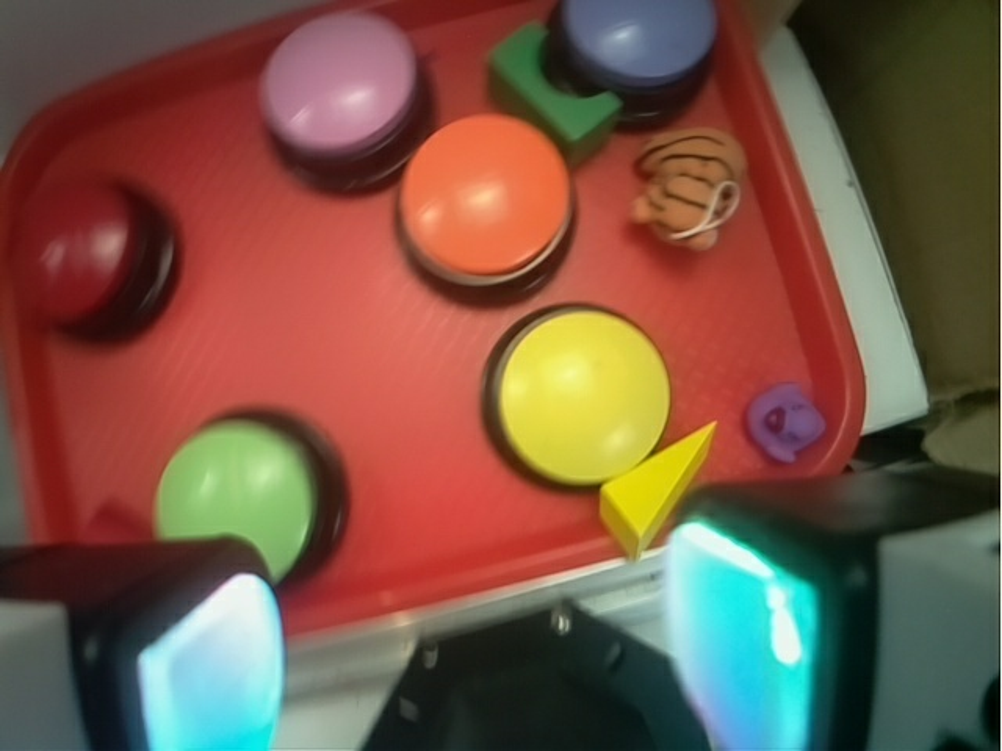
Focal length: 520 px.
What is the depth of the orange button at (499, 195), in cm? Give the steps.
True span ≈ 7.5 cm
Edge pixels: (401, 195), (570, 195)
Apparent span = 570 − 401 = 169 px
Distance from the camera = focal length × true span / apparent span = 520 × 7.5 / 169 = 23.1 cm
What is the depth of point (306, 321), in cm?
26.0
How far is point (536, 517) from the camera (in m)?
0.248
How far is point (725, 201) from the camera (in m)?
0.230
